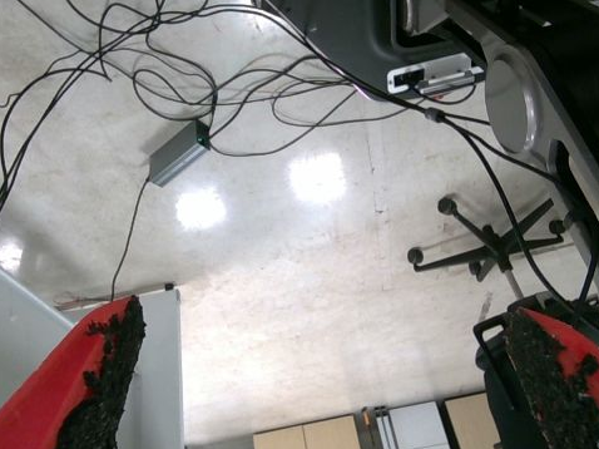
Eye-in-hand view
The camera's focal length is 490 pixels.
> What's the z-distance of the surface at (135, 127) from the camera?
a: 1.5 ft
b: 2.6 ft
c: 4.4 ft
c
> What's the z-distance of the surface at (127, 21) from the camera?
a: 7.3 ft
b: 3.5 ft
b
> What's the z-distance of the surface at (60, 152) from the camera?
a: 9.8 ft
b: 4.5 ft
b
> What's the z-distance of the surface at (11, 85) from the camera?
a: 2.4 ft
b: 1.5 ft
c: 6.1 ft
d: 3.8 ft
d
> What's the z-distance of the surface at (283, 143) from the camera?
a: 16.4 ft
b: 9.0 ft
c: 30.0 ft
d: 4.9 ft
d
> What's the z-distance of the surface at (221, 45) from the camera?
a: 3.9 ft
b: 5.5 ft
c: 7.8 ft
a
